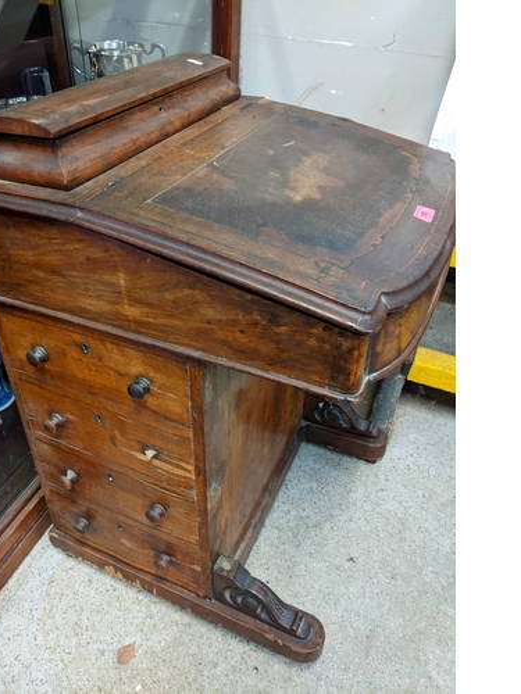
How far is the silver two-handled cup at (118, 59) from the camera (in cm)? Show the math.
Opposite edges: (72, 66), (164, 57)
Actual size: about 27.0 cm
Apparent size = sqrt((164 - 72)^2 + (66 - 57)^2) = 92 px
Focal length: about 550 px
Depth = focal length * actual size / apparent size = 550 * 27.0 / 92 = 161.4 cm
